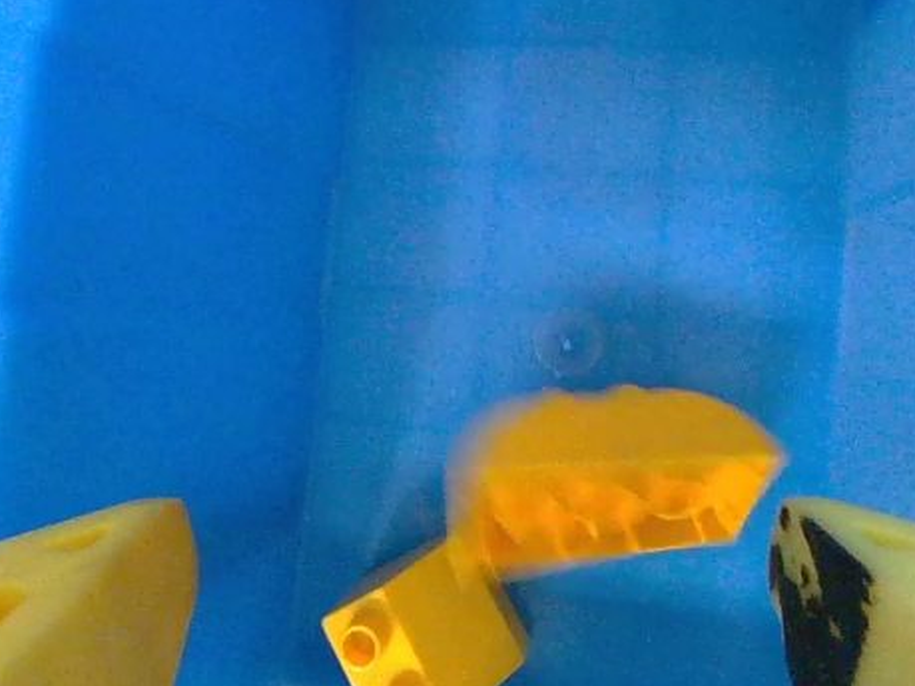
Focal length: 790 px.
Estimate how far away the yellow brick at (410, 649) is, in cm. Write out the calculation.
Real size ~ 3.9 cm
Edge pixels: (350, 679), (507, 601)
Size in pixels = sqrt((507 - 350)**2 + (679 - 601)**2) = 175 px
Distance = focal length * real size / size in pixels = 790 * 3.9 / 175 = 17.6 cm
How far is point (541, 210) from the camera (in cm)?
19.7
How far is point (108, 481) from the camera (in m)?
0.12
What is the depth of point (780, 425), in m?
0.18
